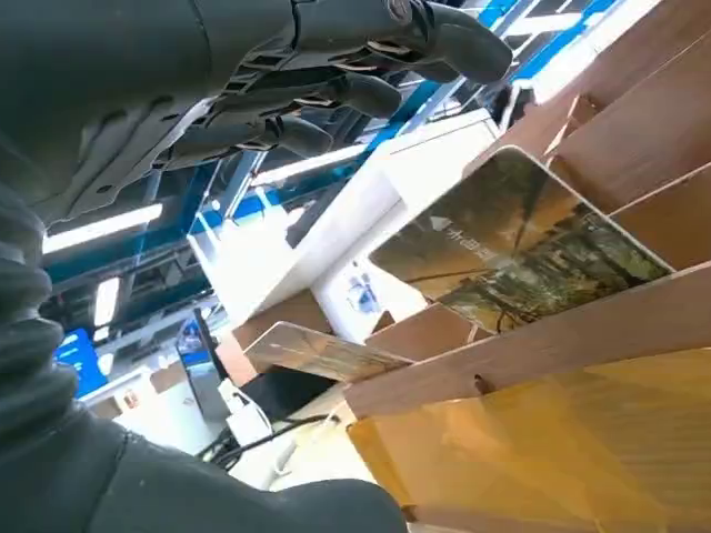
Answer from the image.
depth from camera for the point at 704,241 ~8.8 centimeters.
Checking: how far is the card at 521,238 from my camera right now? ~8.1 centimeters.
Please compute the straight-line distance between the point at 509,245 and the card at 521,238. ~0.3 centimeters.
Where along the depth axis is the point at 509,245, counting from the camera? ~8.4 centimeters.
